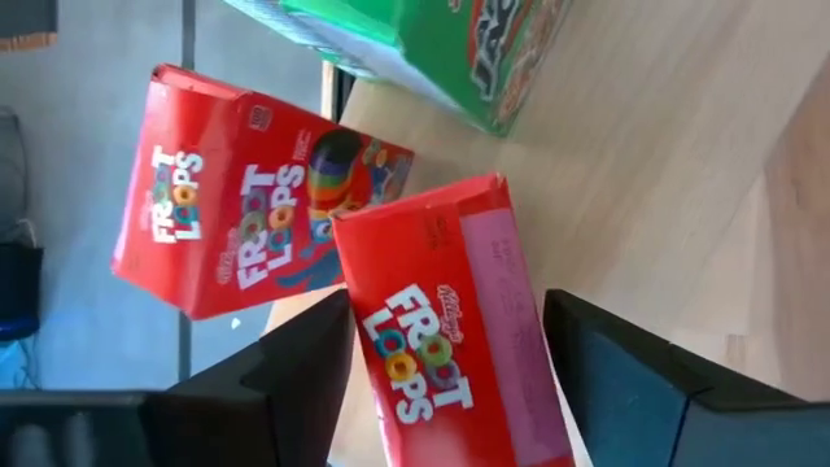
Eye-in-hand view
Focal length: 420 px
1. In the left-right direction, how far is the red box seen at <446, 323> from the fingers?
left by 0.4 cm
